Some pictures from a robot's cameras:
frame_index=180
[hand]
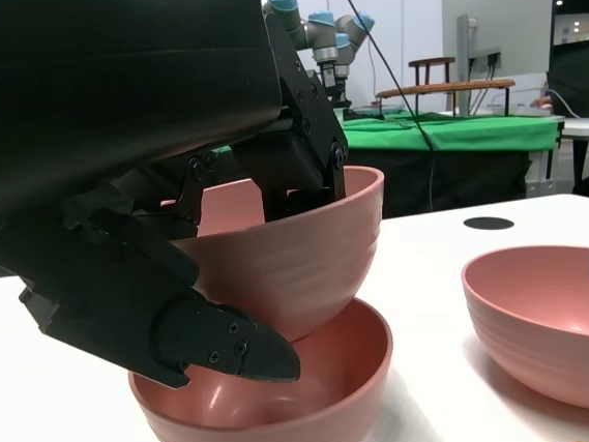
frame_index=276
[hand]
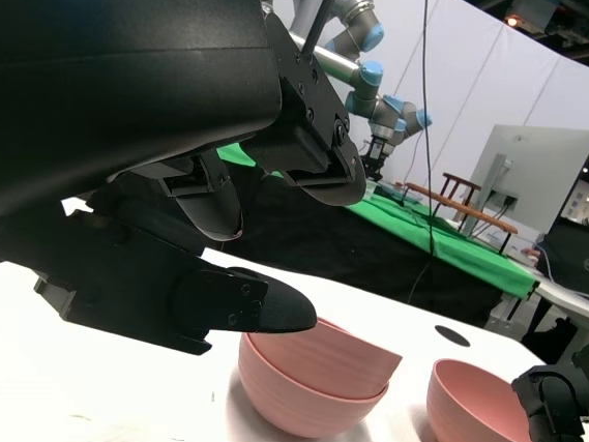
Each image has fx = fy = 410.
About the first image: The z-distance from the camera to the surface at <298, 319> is 142mm.
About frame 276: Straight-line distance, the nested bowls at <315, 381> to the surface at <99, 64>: 243mm.
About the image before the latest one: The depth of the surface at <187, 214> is 148mm.
